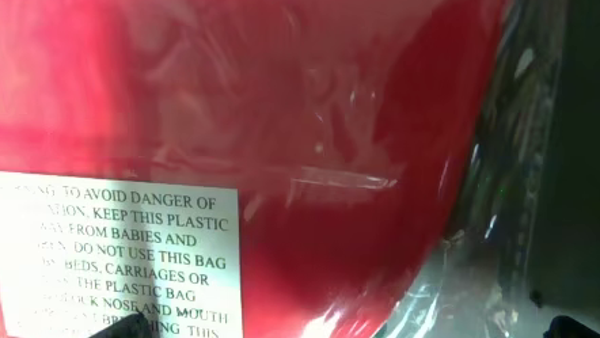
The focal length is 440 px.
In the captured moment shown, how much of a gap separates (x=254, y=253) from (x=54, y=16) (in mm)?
68

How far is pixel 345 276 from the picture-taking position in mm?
98

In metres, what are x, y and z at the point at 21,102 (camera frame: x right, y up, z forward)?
(-0.063, 0.015, 0.108)

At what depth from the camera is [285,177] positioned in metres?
0.097

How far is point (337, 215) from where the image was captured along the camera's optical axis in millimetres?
96

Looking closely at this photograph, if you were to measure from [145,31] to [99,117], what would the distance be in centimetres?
2.2

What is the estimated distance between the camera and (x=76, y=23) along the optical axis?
0.337ft

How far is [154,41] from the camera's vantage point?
100 millimetres

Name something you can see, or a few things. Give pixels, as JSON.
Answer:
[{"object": "white warning label", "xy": [114, 272]}]

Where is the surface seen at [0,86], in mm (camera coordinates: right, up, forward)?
(-67, 19, 108)

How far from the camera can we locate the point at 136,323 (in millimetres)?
93

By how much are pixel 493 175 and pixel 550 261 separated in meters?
0.024

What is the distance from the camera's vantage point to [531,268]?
9.8 cm

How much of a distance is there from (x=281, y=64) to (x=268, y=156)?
0.065ft

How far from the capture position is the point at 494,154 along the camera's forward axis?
0.097m
